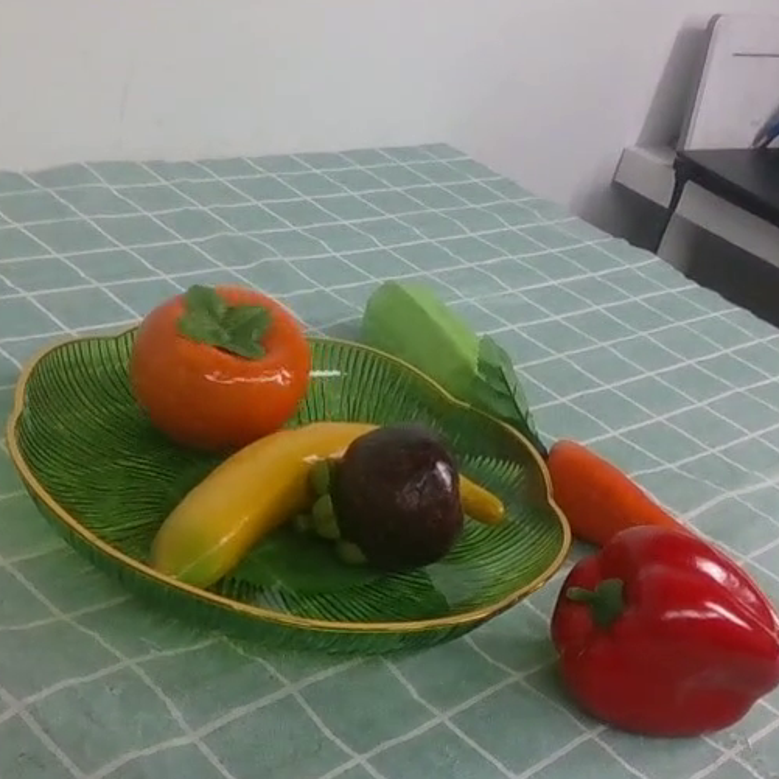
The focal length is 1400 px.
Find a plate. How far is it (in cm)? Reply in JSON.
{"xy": [104, 473], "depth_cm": 61.6}
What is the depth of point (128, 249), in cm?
84.9
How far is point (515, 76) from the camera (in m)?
1.16
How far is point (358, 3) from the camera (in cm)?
99.4
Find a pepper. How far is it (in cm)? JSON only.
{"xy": [664, 621], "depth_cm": 55.4}
